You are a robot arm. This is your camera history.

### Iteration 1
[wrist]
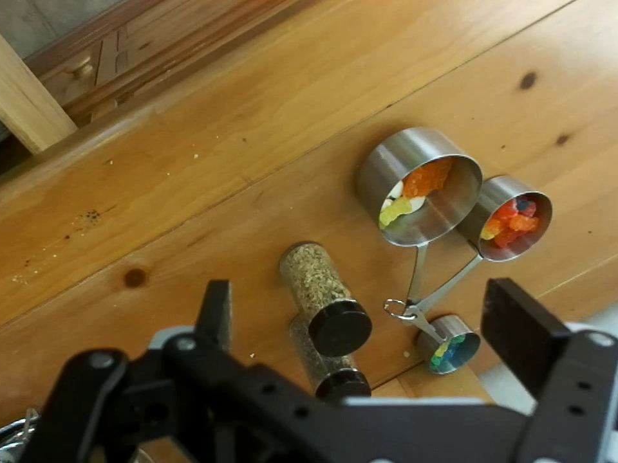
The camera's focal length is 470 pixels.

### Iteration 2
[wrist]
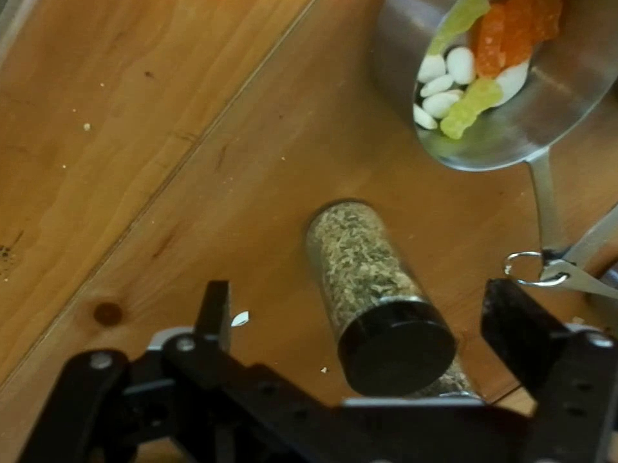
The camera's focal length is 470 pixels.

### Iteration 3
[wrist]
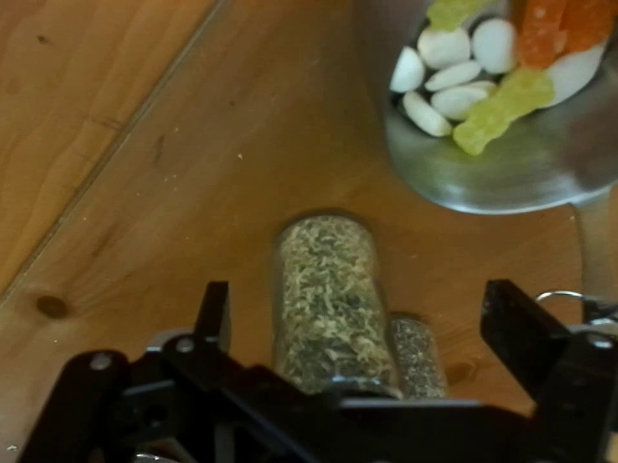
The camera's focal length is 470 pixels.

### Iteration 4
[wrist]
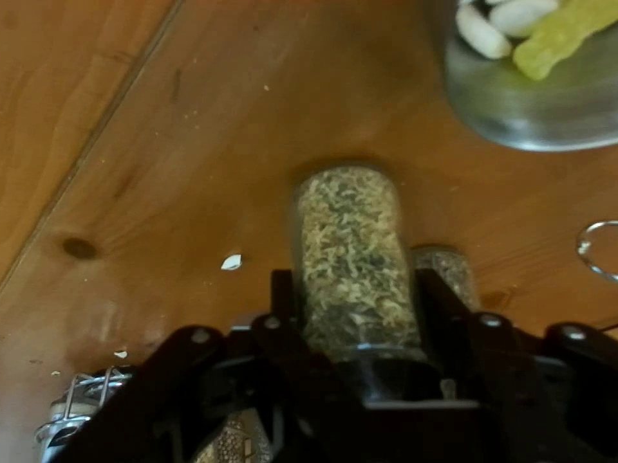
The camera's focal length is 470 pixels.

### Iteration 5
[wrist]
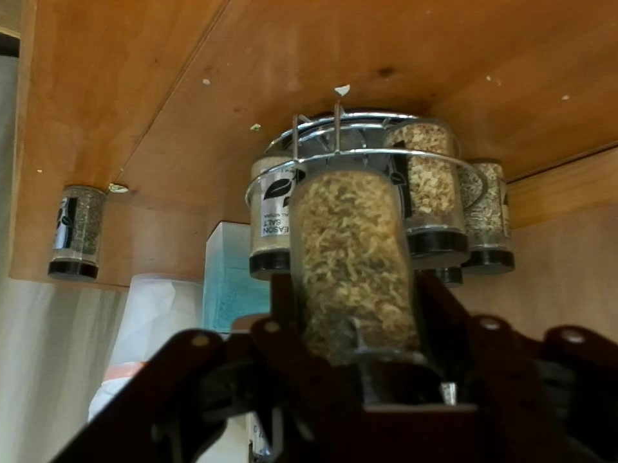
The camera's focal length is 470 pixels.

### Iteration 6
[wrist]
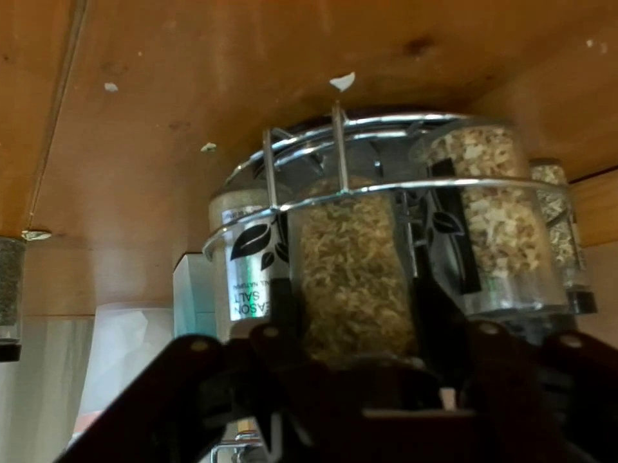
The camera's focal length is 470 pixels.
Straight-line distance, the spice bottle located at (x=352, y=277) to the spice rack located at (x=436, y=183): 2.1 inches.
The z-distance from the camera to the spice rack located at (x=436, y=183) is 7.0 inches.
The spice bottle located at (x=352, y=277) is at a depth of 5.9 inches.
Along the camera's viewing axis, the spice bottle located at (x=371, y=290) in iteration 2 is 7.6 inches out.
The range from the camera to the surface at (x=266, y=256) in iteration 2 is 10.1 inches.
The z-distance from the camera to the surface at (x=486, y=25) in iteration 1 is 13.5 inches.
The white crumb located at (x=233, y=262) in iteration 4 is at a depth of 9.3 inches.
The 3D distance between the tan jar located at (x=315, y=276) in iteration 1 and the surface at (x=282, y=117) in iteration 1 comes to 4.7 inches.
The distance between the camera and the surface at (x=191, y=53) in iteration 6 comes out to 6.0 inches.
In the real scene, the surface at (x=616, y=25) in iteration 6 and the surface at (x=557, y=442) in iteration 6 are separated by 5.8 inches, point to point.
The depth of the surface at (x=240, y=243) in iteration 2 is 9.7 inches.
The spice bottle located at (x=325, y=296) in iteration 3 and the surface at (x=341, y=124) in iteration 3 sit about 2.3 inches from each other.
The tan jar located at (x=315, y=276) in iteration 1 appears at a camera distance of 14.1 inches.
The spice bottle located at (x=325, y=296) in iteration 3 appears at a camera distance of 6.2 inches.
